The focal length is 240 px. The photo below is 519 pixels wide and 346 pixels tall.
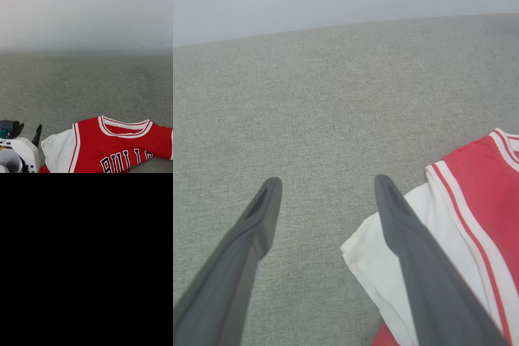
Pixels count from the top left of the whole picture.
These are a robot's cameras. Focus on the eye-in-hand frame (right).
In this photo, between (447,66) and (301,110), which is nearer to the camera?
(301,110)

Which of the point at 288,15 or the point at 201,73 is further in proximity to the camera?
the point at 288,15

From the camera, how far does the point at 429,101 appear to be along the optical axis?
0.273 meters

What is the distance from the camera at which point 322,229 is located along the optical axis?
203 mm

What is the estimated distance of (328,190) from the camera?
0.218m

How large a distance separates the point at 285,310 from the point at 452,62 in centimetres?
34.5

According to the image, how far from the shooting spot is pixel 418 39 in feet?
1.146

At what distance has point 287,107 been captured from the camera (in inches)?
10.61

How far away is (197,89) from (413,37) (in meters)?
0.320

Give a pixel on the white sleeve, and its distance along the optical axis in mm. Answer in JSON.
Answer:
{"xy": [370, 254], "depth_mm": 196}

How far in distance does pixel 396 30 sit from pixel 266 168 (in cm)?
31.0

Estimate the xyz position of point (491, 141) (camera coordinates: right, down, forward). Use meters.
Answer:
(0.146, -0.031, 0.236)

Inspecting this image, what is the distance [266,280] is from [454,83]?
30.0 centimetres

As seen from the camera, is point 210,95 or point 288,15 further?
point 288,15

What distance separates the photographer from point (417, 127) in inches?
10.00

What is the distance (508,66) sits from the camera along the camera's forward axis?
1.021 feet

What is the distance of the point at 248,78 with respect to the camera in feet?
0.990

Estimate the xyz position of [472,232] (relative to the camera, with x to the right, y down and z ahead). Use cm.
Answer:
(10.2, 4.8, 19.2)
